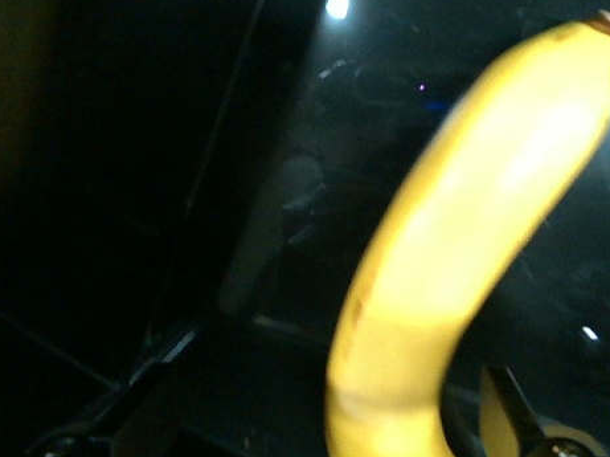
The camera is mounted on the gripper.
* **range to the banana at 463,258 from gripper tips (centimeters):** 6.8
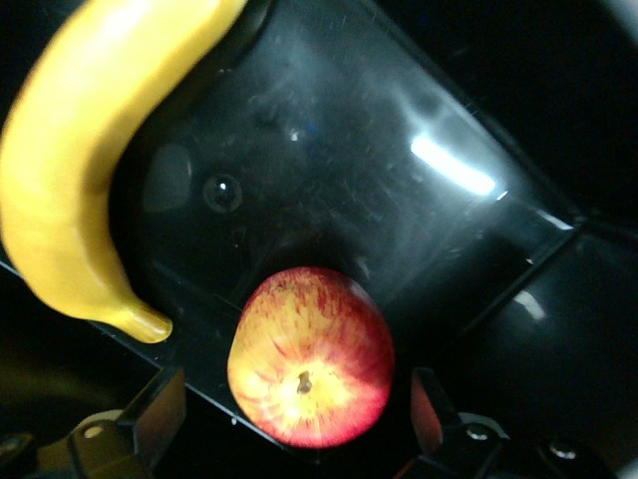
* **range to the apple at 311,354 from gripper tips (centimeters):** 3.2
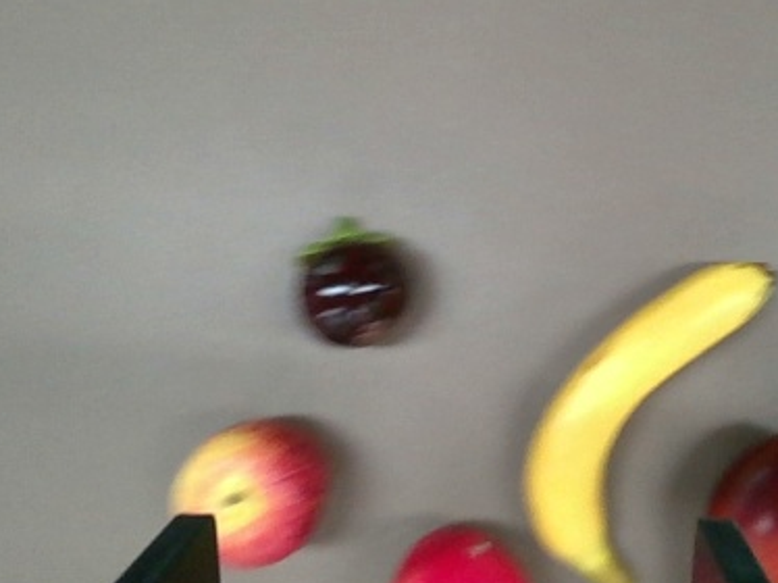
* **range to the red-and-yellow apple at 250,490 from gripper tips (centimeters):** 26.7
